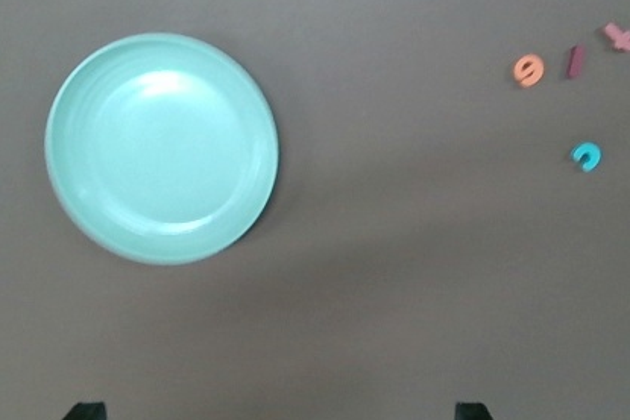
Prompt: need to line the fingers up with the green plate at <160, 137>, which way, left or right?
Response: left

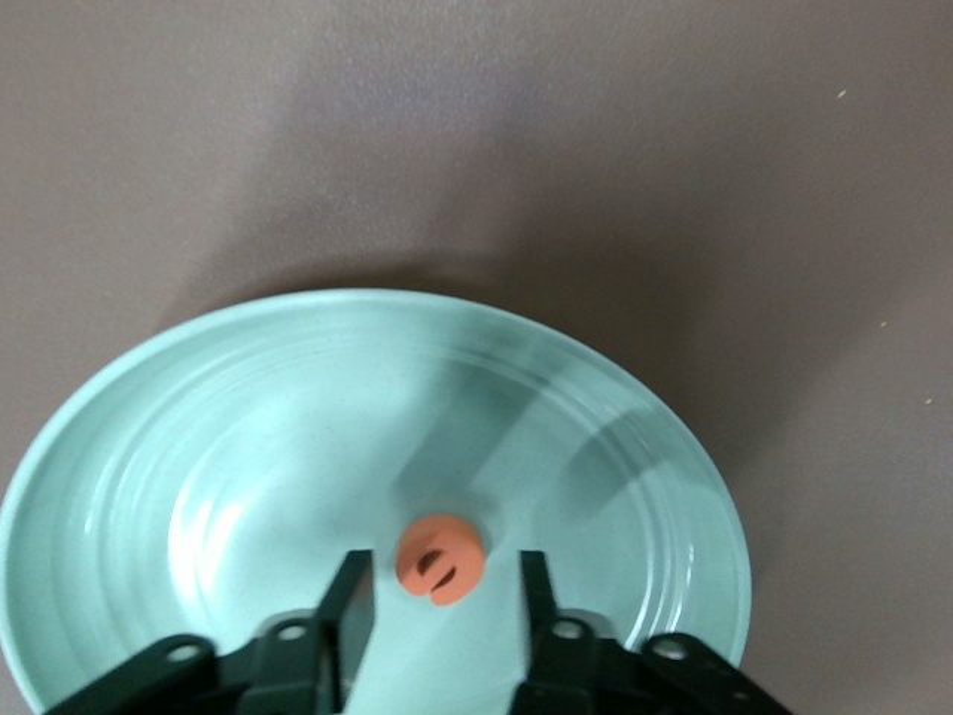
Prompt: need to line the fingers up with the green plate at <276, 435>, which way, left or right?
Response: left

